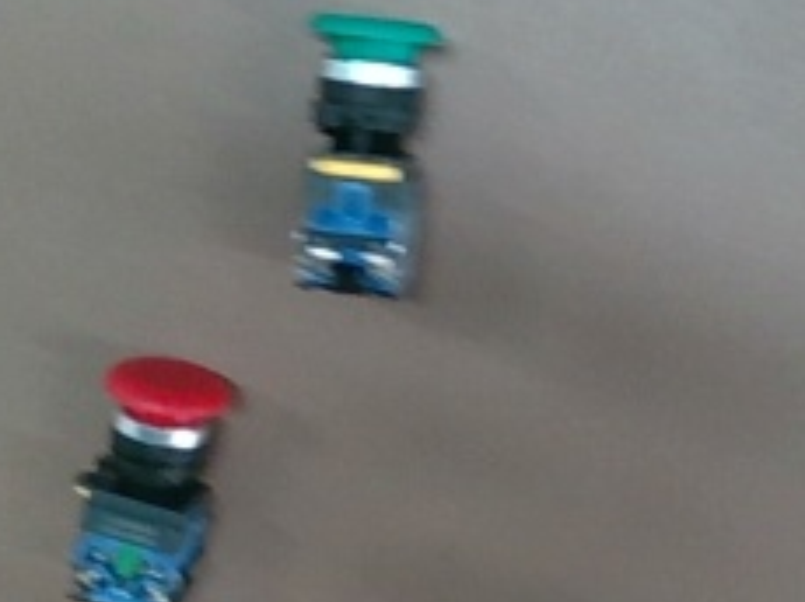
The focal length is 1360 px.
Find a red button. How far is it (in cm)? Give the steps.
Pixel: (155, 390)
Endpoints: (110, 392), (236, 392)
Apparent size = 236 − 110 = 126 px
Real size ≈ 3.9 cm
Distance = focal length × real size / apparent size = 1360 × 3.9 / 126 = 42.1 cm
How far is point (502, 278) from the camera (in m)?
0.420
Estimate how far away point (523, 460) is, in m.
0.435
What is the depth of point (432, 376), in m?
0.430
